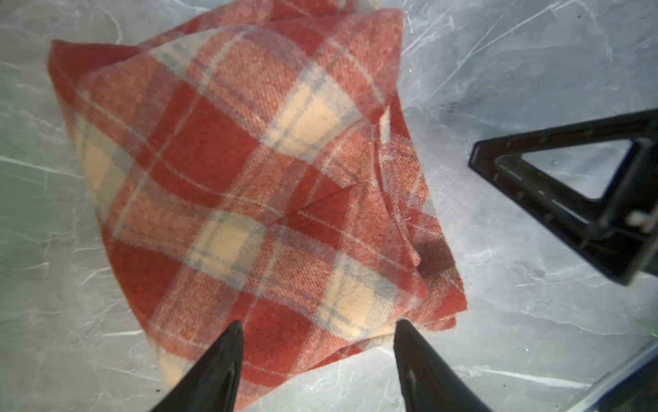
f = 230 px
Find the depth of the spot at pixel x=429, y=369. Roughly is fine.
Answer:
68 millimetres
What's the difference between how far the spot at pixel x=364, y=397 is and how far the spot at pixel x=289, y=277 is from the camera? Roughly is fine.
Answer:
43 millimetres
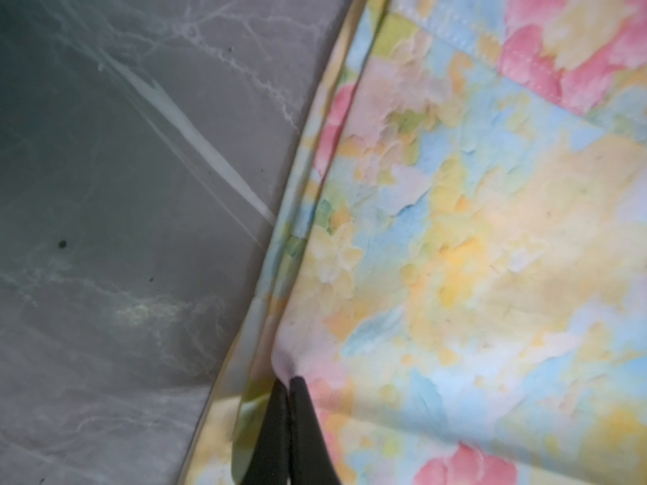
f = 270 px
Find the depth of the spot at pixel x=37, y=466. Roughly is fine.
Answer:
86 millimetres
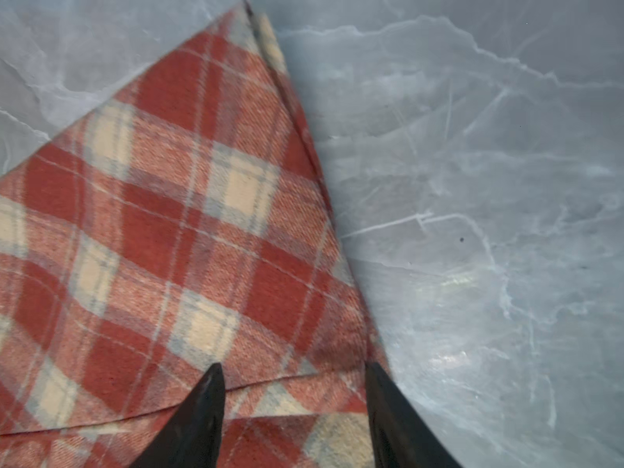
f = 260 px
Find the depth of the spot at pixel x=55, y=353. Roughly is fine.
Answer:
183 millimetres
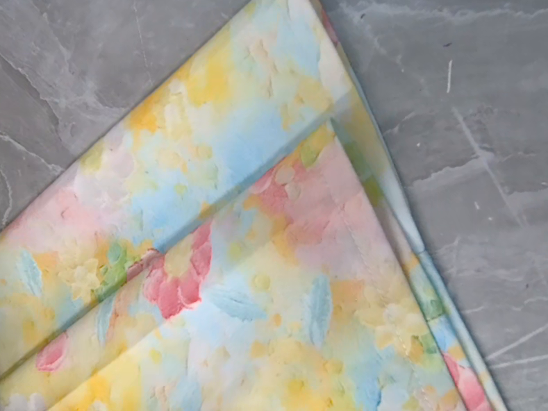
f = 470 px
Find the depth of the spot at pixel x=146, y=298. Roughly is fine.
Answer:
226 millimetres
